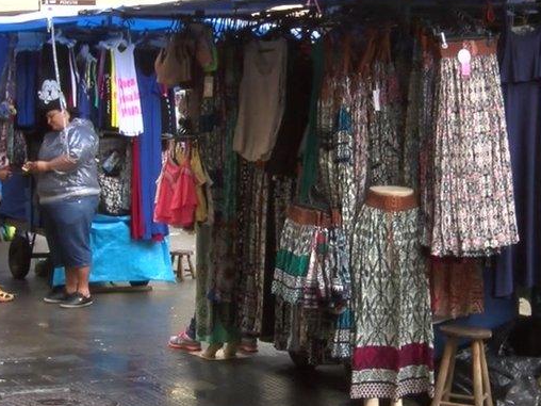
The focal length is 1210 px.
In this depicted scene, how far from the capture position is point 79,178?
1014cm

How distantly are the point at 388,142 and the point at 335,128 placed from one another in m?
0.30

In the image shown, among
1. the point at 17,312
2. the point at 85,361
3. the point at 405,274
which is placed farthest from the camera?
the point at 17,312

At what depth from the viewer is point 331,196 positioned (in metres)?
6.84

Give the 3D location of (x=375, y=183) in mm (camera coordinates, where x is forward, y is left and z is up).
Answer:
(6794, -583, 107)

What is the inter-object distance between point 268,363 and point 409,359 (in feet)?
5.54

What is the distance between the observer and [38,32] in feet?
35.7

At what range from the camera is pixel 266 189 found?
763cm

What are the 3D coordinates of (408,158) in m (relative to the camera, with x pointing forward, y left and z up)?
(6.77, -0.76, 0.25)

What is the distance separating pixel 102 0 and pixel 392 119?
2833 cm

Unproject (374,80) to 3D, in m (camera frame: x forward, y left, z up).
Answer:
(6.76, -0.57, 0.68)

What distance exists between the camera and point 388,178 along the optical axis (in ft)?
22.3

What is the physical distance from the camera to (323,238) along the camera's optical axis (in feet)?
22.1

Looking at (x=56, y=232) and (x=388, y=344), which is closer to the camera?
(x=388, y=344)

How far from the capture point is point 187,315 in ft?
32.9

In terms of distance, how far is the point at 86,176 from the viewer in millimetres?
10187

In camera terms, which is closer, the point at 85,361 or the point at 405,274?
the point at 405,274

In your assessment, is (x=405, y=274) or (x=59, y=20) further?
(x=59, y=20)

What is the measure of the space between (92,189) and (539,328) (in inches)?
169

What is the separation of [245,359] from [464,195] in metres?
2.51

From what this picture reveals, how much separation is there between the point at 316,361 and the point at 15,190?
5.42 m

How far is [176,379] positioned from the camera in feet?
25.2

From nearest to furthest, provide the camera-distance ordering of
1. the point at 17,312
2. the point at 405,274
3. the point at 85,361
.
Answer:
the point at 405,274 < the point at 85,361 < the point at 17,312
